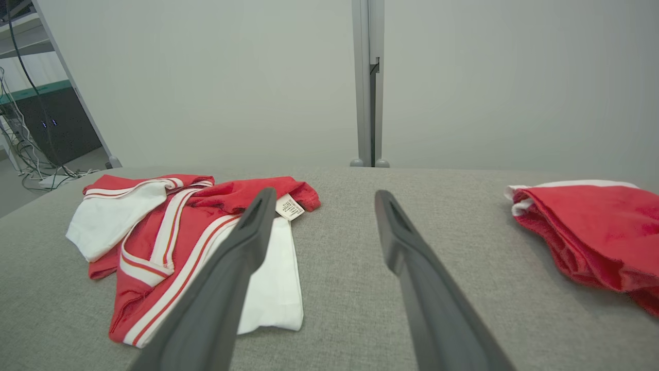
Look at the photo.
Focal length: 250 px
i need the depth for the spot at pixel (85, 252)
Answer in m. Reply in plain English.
Its depth is about 0.263 meters.
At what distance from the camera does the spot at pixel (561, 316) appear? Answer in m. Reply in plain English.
It's about 0.170 meters away.
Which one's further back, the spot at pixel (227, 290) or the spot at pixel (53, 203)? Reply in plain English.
That would be the spot at pixel (53, 203).
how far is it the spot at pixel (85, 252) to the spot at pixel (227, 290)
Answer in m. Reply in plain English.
Best guess: 0.312 meters.
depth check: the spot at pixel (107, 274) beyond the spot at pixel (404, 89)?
nope
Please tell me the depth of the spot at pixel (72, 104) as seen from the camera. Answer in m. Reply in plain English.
I'd say 1.662 meters.
